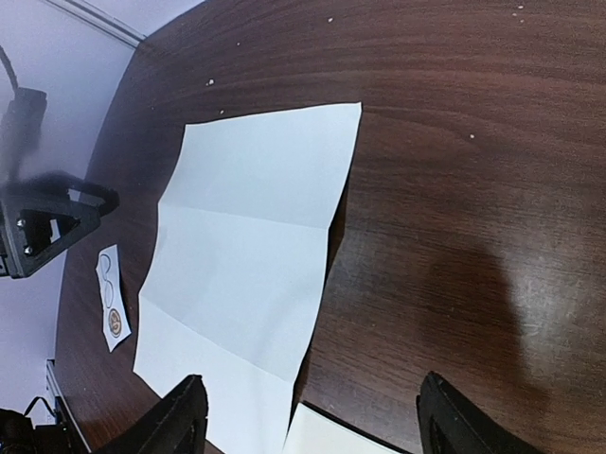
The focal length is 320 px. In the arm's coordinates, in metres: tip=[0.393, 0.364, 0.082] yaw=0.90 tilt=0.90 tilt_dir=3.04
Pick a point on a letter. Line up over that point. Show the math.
Letter: at (246, 255)
Going straight down, the gripper lands at: (389, 368)
Error right in the image ≈ -0.095 m
Error up in the image ≈ 0.069 m
Image right, in the arm's axes = (cos(yaw), sin(yaw)) = (cos(0.90), sin(0.90)) = (0.622, 0.783)
Image up, in the arm's axes = (-sin(yaw), cos(yaw)) = (-0.783, 0.622)
Move = error right * image right + error up * image up = -0.095 * (0.622, 0.783) + 0.069 * (-0.783, 0.622) = (-0.113, -0.031) m
Target = tip + move = (0.393, 0.364) + (-0.113, -0.031) = (0.280, 0.333) m
Distance to move = sqrt((-0.113)^2 + (-0.031)^2) = 0.117 m
Already lined up (within 0.02 m)? 0.117 >= 0.02, so no
